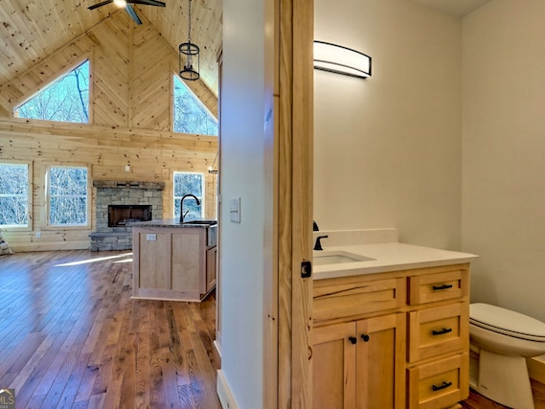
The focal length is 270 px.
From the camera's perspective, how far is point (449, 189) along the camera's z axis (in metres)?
2.30

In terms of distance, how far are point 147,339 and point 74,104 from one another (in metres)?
6.64

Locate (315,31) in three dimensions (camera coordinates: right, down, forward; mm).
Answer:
(284, -1161, 1820)

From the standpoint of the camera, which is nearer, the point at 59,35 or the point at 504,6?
the point at 504,6

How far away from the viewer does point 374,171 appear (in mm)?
2021

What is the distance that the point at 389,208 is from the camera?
6.79 ft

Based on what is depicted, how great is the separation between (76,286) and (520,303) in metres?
4.76

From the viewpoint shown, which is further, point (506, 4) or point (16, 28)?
point (16, 28)

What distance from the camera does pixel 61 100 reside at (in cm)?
627

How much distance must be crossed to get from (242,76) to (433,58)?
1.81 meters

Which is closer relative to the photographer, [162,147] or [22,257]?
[22,257]

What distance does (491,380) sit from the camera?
5.56 feet

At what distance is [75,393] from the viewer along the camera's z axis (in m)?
1.58

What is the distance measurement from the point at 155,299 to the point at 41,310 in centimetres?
114

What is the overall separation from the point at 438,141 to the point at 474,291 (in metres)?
1.27

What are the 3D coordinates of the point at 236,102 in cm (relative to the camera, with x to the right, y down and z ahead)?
(-19, -53, 140)

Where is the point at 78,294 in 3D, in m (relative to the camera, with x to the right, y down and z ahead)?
(-2.46, 1.14, 3.29)

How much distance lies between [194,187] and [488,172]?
671cm

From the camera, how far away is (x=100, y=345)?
83.9 inches

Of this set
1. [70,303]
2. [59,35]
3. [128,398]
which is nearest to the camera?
[128,398]

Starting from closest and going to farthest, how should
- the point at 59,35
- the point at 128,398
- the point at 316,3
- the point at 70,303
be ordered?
the point at 128,398 < the point at 316,3 < the point at 70,303 < the point at 59,35

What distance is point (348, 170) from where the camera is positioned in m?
1.93

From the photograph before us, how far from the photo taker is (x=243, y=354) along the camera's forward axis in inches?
48.9
